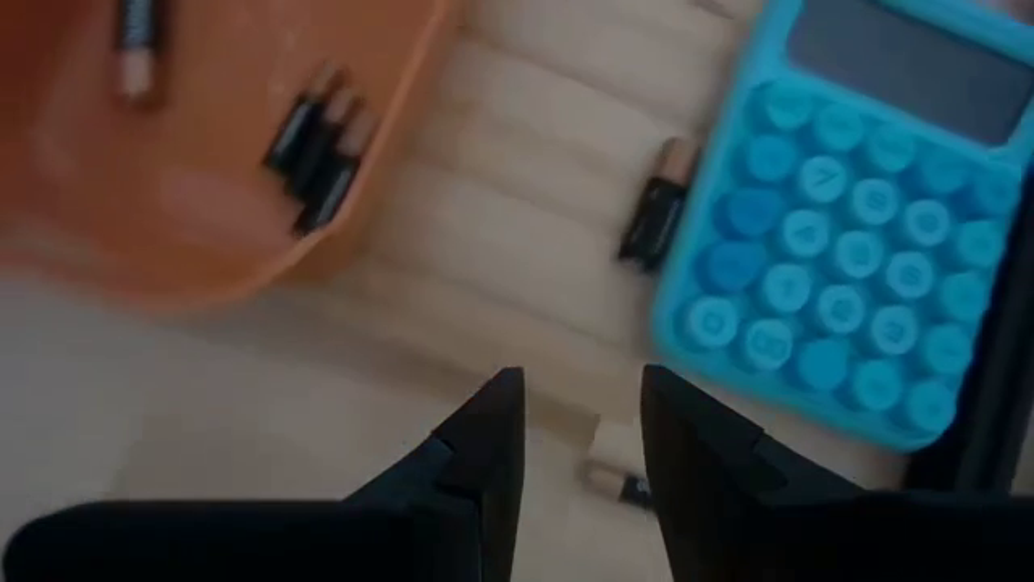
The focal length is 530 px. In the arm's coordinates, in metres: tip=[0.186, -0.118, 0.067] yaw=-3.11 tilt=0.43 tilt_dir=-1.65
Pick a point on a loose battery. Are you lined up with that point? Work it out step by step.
Loose battery: pixel (614, 474)
Going straight down, the gripper lands at: (538, 359)
Error right in the picture ≈ 0.028 m
Error up in the picture ≈ -0.040 m
Picture right, in the arm's axes = (cos(yaw), sin(yaw)) = (cos(-3.11), sin(-3.11)) = (-1.000, -0.032)
Picture up, in the arm's axes = (-sin(yaw), cos(yaw)) = (0.032, -1.000)
Move = error right × picture right + error up × picture up = 0.028 × (-1.000, -0.032) + (-0.040) × (0.032, -1.000) = (-0.029, 0.039) m
New position = tip + move = (0.186, -0.118) + (-0.029, 0.039) = (0.157, -0.079) m
Length of the move = √((-0.029)² + 0.039²) = 0.049 m
Lined up (within 0.02 m)? 0.049 ≥ 0.02, so no
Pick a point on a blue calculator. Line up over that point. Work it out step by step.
Blue calculator: pixel (855, 243)
Going straight down, the gripper lands at: (538, 359)
Error right in the picture ≈ 0.102 m
Error up in the picture ≈ 0.040 m
Picture right, in the arm's axes = (cos(yaw), sin(yaw)) = (cos(-3.11), sin(-3.11)) = (-1.000, -0.032)
Picture up, in the arm's axes = (-sin(yaw), cos(yaw)) = (0.032, -1.000)
Move = error right × picture right + error up × picture up = 0.102 × (-1.000, -0.032) + 0.040 × (0.032, -1.000) = (-0.101, -0.043) m
New position = tip + move = (0.186, -0.118) + (-0.101, -0.043) = (0.085, -0.161) m
Length of the move = √((-0.101)² + (-0.043)²) = 0.110 m
Lined up before the move (within 0.02 m)? 0.110 ≥ 0.02, so no
